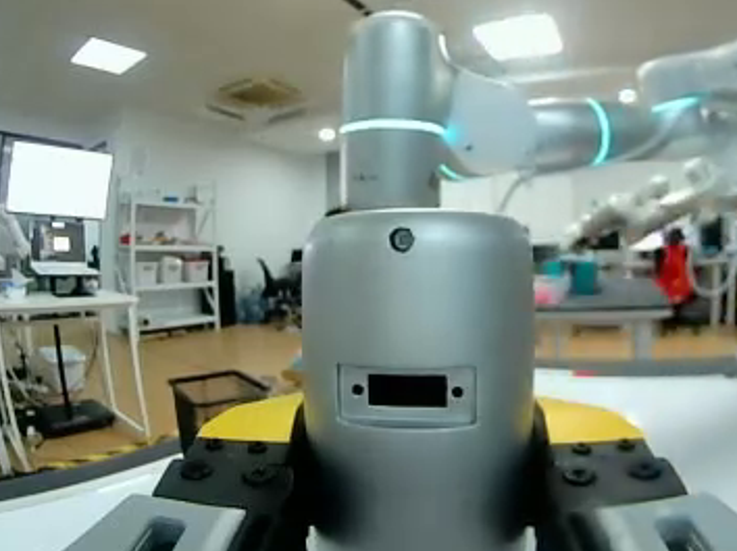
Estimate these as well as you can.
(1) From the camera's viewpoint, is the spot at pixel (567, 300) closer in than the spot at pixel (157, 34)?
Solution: yes
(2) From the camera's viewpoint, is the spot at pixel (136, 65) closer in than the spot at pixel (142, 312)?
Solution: yes
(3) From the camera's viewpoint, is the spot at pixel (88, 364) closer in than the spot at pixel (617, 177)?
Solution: yes
